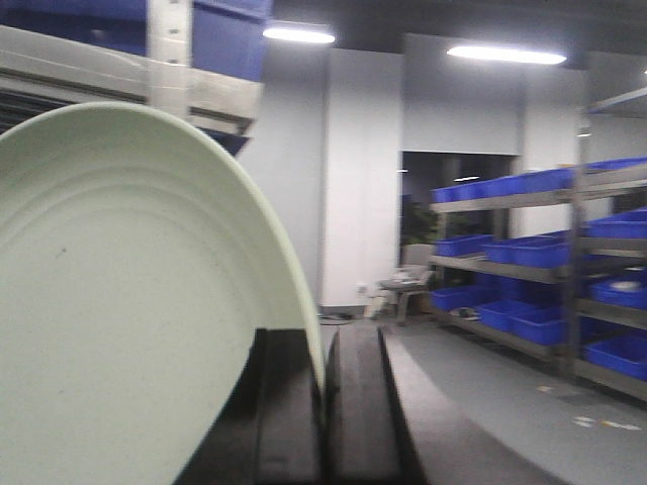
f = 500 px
(1) How far does the plate near (x=120, y=304) lie from the point of view of this shot, in inches? Tell me briefly.
Solution: Maybe 6.9 inches.
(2) Tell me the distance between the camera and the spot at (x=218, y=234). (Unit: inches) Tell me briefly.
Solution: Roughly 6.4 inches.
(3) Less than 10 inches from the camera: is that where the spot at (x=102, y=274) is? Return a boolean.
Solution: true
(4) Which of these two is further from the camera: the spot at (x=274, y=374), the spot at (x=221, y=197)? Tell me briefly.
Solution: That's the spot at (x=221, y=197).
